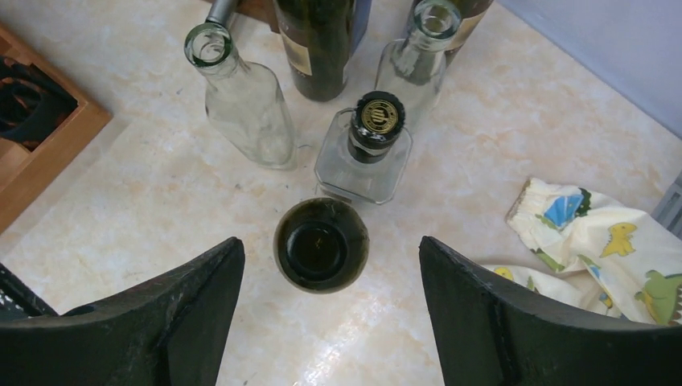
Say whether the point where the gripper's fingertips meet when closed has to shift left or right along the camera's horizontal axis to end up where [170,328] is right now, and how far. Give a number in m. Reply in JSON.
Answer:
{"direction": "left", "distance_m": 0.037}

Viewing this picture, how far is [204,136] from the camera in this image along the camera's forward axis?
1.516 ft

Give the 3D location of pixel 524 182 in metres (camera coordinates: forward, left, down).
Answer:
(0.468, -0.248, -0.017)

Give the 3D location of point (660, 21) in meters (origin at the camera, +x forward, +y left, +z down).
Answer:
(0.404, -0.374, -0.204)

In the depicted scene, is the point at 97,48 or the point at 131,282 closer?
the point at 131,282

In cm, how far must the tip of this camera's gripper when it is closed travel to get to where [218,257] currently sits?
5.0

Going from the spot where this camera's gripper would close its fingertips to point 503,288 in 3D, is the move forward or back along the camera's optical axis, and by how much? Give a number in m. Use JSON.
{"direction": "back", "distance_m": 0.059}

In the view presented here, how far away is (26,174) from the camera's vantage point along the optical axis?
0.41 metres

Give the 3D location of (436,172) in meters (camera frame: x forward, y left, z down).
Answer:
(0.465, -0.127, -0.031)

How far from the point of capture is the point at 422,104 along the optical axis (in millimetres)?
284

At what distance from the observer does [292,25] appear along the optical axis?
30.5 centimetres

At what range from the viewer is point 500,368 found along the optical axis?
2.98 inches

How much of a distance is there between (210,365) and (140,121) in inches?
17.64

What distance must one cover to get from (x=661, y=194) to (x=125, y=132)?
734 mm

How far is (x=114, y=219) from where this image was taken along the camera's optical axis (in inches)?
17.56

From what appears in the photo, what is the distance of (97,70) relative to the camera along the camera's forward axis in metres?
0.47

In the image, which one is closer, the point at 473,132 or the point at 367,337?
the point at 367,337

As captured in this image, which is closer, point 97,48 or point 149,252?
point 149,252

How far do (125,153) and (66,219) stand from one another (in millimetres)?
112

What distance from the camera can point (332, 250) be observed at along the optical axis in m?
0.24

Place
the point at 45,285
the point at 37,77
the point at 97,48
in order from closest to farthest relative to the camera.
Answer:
the point at 37,77, the point at 45,285, the point at 97,48

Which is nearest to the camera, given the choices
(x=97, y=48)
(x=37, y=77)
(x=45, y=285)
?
(x=37, y=77)

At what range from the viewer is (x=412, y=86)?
0.870 feet

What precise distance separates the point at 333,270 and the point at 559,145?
15.92 inches

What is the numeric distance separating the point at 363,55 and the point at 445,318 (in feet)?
1.43

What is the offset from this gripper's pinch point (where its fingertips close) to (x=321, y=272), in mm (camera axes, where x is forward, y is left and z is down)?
(94, 10, 33)

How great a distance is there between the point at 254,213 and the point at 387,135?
0.31 metres
